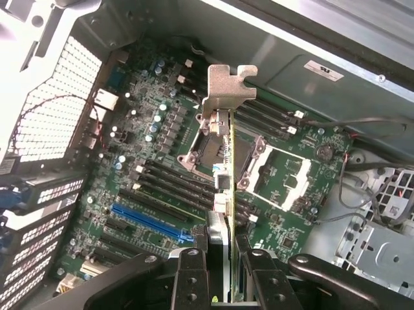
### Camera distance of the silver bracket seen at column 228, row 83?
About 12.5cm

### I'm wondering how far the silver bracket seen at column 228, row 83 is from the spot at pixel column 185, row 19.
About 14.1cm

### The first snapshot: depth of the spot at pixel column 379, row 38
About 33.1cm

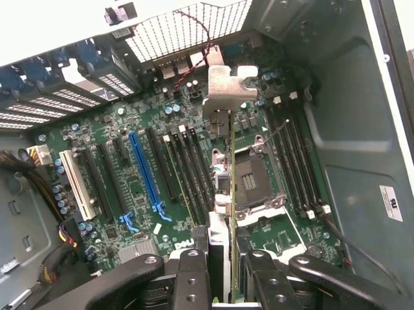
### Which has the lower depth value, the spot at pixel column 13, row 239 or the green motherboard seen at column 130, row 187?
The spot at pixel column 13, row 239

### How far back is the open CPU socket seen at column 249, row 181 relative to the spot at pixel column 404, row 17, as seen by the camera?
About 15.2cm

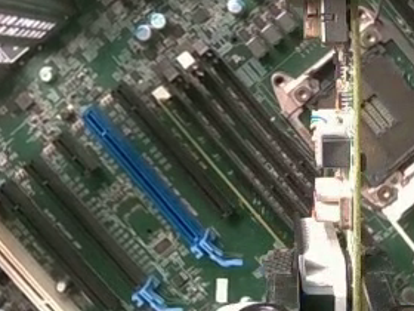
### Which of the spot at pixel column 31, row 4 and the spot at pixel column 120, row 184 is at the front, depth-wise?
The spot at pixel column 31, row 4

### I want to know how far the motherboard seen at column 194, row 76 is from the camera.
About 30.6cm

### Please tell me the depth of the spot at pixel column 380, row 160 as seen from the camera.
About 30.6cm

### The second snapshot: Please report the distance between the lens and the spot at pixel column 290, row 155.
About 31.3cm

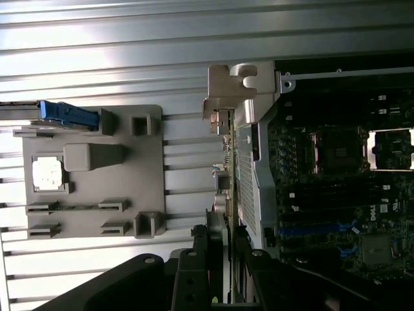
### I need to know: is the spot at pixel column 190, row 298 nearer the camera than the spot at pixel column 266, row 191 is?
Yes

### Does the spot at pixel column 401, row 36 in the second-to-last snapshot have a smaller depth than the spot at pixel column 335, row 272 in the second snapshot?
No

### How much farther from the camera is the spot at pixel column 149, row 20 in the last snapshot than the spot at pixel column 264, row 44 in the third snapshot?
8.9cm

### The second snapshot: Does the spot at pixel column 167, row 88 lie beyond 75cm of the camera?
No

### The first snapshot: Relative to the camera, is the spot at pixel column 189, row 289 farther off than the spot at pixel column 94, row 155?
No

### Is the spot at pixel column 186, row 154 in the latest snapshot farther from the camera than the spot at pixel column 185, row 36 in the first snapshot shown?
Yes

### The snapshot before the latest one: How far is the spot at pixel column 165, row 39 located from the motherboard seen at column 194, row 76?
About 2.7cm

